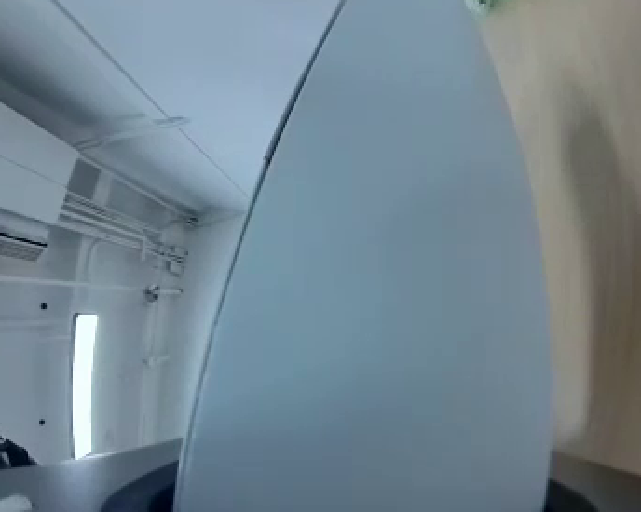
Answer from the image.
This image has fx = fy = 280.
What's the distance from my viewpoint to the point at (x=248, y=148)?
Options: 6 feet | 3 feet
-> 6 feet
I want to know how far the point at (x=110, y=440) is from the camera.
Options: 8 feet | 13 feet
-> 8 feet
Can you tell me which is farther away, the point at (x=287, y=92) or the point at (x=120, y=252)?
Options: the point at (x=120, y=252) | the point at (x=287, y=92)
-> the point at (x=120, y=252)
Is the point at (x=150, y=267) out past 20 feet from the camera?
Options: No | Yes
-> No
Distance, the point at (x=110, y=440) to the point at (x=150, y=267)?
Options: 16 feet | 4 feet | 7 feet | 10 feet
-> 7 feet
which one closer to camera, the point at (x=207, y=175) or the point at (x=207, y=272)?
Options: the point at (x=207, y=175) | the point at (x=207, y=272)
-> the point at (x=207, y=175)
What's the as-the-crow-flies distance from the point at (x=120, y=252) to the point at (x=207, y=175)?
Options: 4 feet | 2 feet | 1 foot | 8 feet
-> 4 feet
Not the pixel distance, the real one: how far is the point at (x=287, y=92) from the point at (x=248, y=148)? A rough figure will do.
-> 2 feet.
